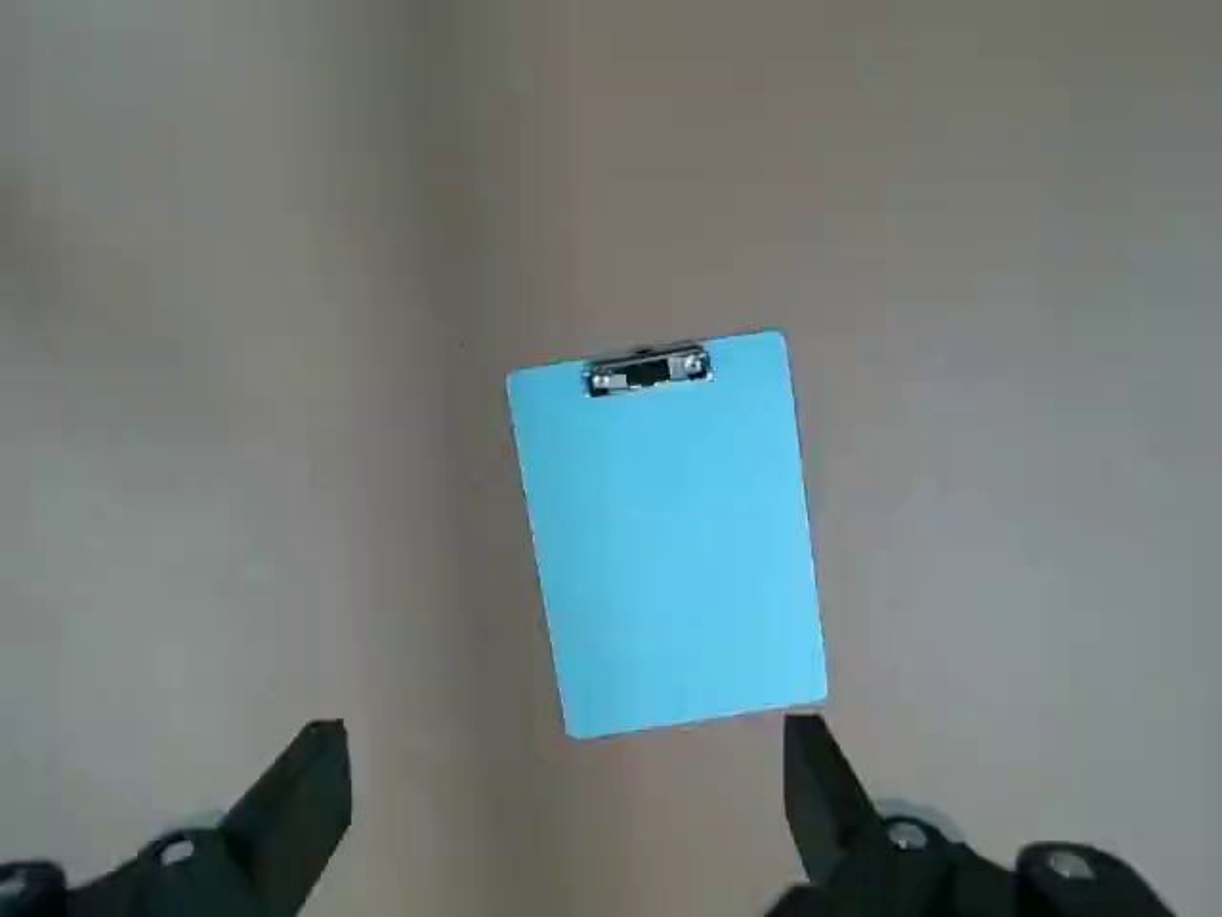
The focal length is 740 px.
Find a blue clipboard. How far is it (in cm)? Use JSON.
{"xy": [659, 453], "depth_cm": 59.1}
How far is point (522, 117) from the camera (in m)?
0.562
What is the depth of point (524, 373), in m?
0.581
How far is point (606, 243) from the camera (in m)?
0.573
